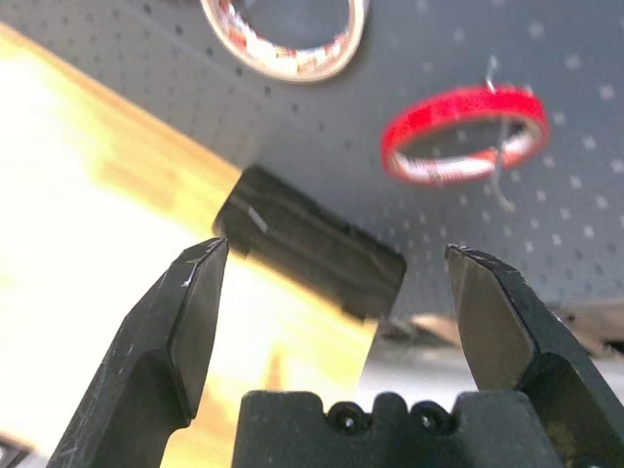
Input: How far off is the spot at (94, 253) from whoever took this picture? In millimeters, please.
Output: 354
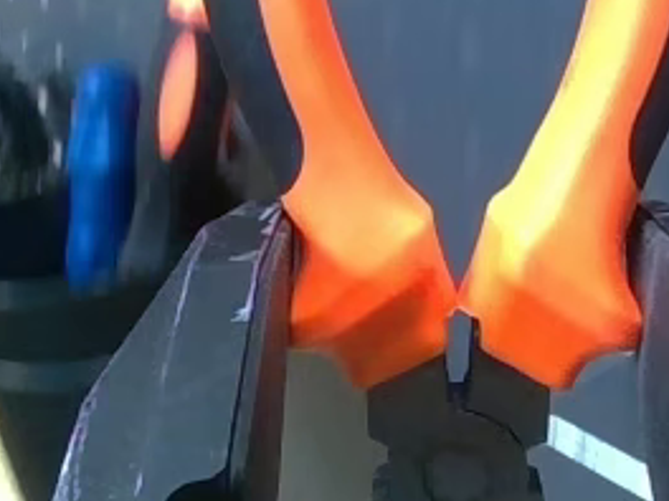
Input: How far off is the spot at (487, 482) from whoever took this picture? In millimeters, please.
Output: 138
